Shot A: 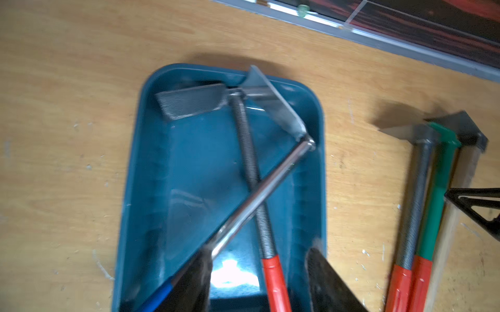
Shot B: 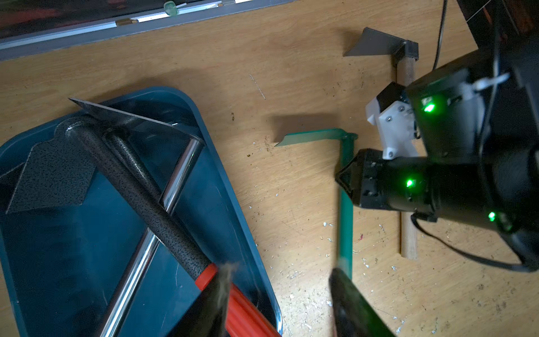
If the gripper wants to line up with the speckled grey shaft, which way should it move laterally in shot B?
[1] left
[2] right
[1]

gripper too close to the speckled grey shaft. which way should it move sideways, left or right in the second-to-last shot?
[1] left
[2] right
[1]

